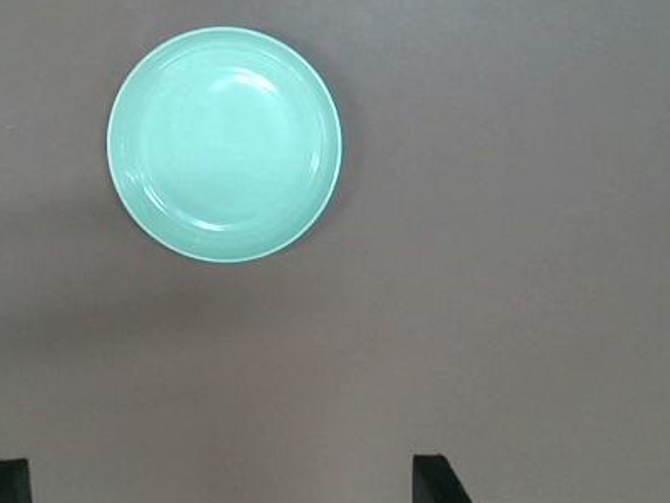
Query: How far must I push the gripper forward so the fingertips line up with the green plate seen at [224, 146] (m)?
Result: Approx. 0.418 meters.
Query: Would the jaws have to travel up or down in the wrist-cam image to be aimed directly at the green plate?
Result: Up.
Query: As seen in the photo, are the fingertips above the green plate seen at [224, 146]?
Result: No.
